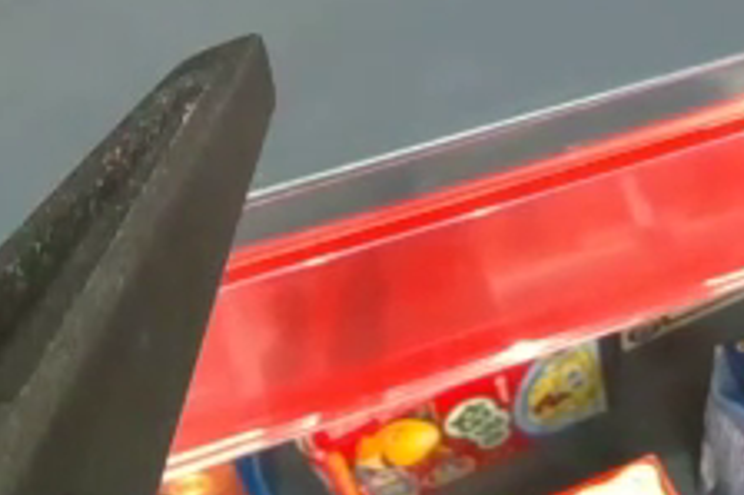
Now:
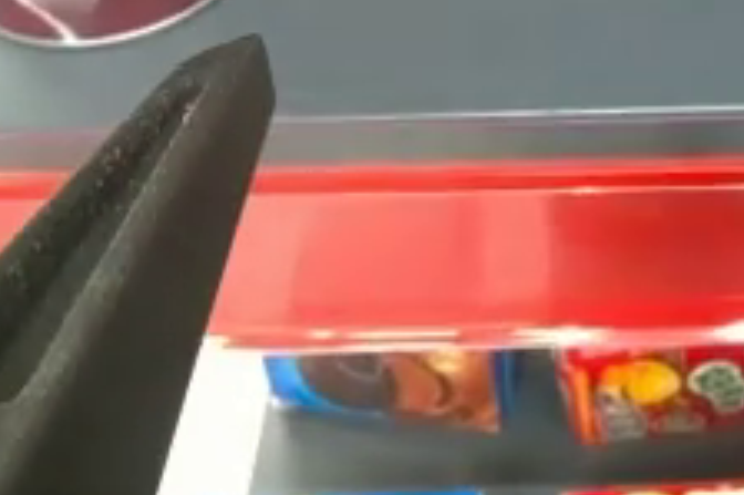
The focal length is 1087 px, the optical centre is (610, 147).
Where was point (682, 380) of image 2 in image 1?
[440, 429]
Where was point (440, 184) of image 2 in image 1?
hidden
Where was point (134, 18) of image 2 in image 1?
out of view
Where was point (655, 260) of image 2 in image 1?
[334, 335]
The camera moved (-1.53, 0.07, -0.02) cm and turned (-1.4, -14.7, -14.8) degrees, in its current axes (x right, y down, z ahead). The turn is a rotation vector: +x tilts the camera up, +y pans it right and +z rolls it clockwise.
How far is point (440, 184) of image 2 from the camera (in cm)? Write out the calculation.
Same point in image 1: hidden, so can't triangulate
Estimated depth ~ 21.4 cm
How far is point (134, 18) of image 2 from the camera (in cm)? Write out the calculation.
Same point in image 1: out of view, so can't triangulate
Estimated depth ~ 23.1 cm
